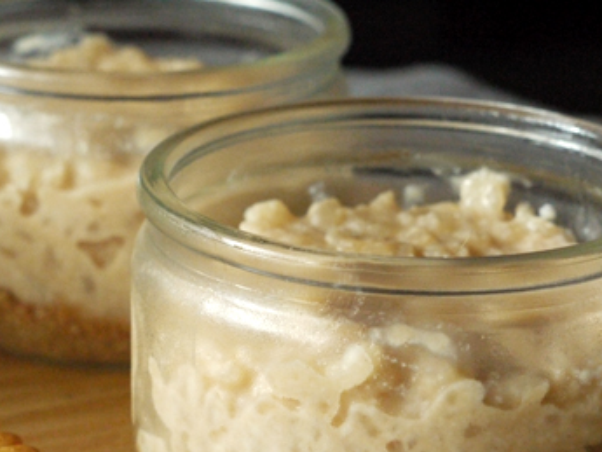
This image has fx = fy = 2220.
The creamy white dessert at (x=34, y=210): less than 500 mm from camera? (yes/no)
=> Yes.
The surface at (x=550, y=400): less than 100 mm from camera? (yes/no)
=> No.
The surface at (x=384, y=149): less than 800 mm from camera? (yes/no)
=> Yes.
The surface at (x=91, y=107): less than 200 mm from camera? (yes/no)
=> No.
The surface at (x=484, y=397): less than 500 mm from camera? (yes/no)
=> Yes.
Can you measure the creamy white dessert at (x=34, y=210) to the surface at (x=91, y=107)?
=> 1.9 cm.
